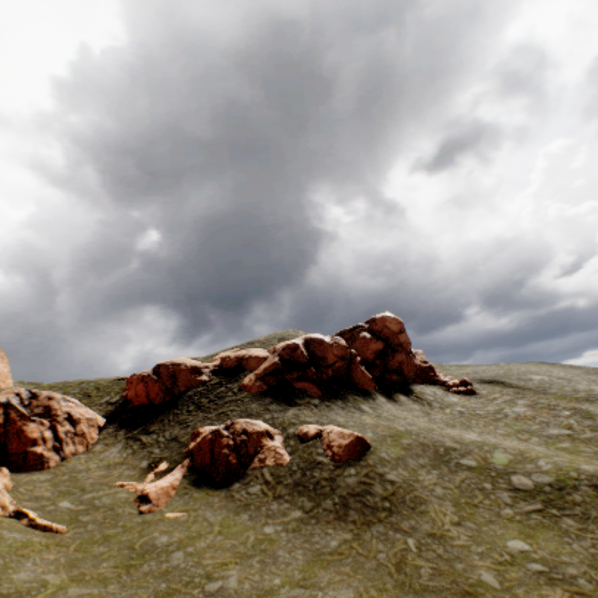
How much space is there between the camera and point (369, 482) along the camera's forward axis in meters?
26.4

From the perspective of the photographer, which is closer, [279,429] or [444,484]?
[444,484]

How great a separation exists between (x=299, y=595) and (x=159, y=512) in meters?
11.1

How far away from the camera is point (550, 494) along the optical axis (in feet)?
84.7

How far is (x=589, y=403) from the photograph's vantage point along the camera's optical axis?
180 feet

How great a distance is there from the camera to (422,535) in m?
22.3

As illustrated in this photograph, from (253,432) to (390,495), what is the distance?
33.9 feet

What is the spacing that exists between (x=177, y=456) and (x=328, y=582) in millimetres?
16674

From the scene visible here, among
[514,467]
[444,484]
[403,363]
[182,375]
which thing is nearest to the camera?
[444,484]

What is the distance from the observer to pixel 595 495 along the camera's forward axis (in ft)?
83.5

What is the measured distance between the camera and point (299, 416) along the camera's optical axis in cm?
3395

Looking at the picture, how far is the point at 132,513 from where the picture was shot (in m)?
26.0

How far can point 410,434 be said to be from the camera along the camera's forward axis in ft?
106

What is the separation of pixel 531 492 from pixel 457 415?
47.5 feet

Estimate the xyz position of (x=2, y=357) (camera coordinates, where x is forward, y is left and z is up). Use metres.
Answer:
(66.31, 41.68, -8.94)

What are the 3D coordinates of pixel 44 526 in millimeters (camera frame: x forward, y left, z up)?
(23366, 13113, -11956)

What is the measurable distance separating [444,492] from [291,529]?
29.6 feet

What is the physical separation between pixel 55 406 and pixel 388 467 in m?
25.6

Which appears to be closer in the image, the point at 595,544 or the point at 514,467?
the point at 595,544

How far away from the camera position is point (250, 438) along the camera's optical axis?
31.0m

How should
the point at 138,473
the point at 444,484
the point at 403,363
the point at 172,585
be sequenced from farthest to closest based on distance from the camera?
1. the point at 403,363
2. the point at 138,473
3. the point at 444,484
4. the point at 172,585

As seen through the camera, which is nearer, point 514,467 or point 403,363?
point 514,467

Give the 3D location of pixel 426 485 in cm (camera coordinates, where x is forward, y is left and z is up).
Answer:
(2622, -746, -1108)
